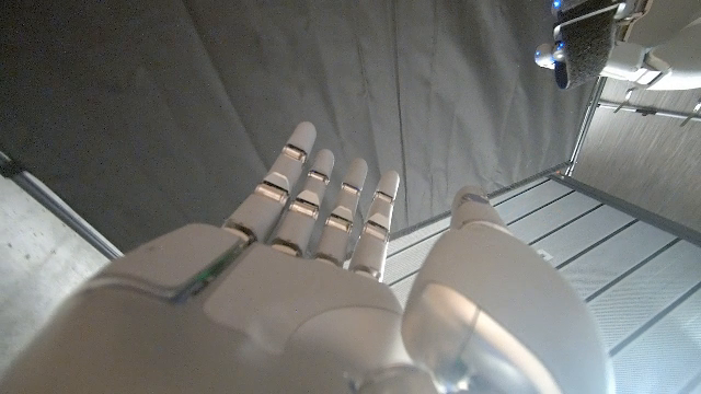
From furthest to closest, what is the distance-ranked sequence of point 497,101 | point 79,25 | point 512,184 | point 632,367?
point 632,367 > point 512,184 > point 497,101 > point 79,25

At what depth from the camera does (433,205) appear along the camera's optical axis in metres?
0.873

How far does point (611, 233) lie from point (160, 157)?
234.3 cm

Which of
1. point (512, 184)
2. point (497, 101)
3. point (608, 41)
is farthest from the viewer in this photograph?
point (512, 184)

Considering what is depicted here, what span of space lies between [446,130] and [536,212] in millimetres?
1503

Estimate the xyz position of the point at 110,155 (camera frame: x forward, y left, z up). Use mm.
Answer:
(479, 481, 91)

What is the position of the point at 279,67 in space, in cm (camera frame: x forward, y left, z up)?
(50.1, 15.4, 26.3)

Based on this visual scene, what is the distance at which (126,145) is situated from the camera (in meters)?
0.479

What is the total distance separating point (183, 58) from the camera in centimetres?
44.3

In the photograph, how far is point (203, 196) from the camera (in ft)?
1.908

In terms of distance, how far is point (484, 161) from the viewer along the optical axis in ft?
2.782

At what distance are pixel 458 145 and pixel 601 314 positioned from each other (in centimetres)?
126.5

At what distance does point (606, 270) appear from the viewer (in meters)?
1.404

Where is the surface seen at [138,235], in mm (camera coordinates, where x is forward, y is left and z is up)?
(577, 513, -66)

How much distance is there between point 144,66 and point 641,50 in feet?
2.130

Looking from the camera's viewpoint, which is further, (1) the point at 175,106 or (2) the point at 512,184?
(2) the point at 512,184

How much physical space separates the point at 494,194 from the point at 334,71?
766 millimetres

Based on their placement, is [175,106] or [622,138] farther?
[622,138]

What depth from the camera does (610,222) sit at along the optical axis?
1.628 meters

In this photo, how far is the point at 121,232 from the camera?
56.0 centimetres

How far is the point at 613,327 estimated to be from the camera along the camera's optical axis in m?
1.205

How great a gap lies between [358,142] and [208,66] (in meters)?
0.354

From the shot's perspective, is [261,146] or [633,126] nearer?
[261,146]
